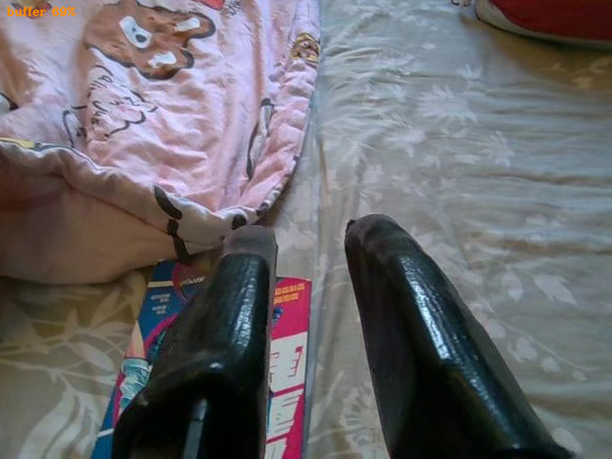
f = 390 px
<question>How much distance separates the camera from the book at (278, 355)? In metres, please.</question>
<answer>About 0.328 m.</answer>
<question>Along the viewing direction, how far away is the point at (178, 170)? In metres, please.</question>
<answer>About 0.421 m.</answer>
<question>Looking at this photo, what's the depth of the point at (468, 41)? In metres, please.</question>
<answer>About 0.670 m.</answer>
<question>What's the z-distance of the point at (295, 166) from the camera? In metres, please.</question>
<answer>About 0.443 m.</answer>
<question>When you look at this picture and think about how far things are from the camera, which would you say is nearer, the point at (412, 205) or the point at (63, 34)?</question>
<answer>The point at (412, 205).</answer>
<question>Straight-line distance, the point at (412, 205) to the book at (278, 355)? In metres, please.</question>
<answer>About 0.228 m.</answer>
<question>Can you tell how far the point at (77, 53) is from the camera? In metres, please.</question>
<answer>About 0.536 m.</answer>
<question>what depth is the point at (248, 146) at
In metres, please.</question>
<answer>About 0.454 m.</answer>
